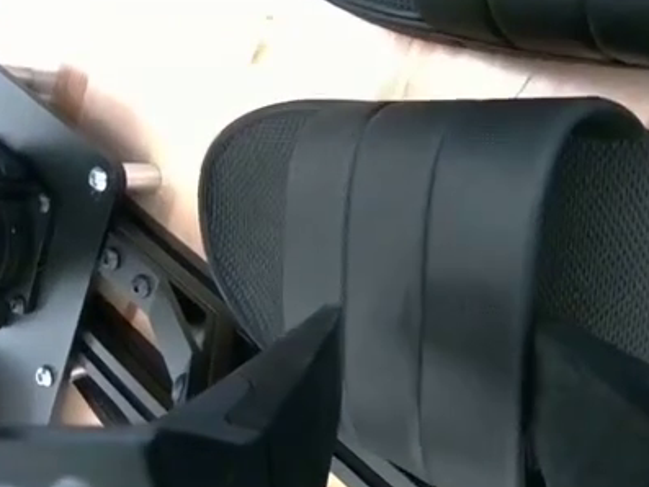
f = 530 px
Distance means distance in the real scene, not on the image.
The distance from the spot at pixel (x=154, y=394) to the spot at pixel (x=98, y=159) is 0.10 m.
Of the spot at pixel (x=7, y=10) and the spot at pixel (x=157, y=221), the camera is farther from the spot at pixel (x=7, y=10).
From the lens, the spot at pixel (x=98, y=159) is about 0.23 m away.
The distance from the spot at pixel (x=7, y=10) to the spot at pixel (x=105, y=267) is 0.17 m.
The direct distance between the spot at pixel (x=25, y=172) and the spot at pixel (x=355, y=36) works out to 0.15 m.
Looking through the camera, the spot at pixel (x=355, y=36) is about 0.18 m away.
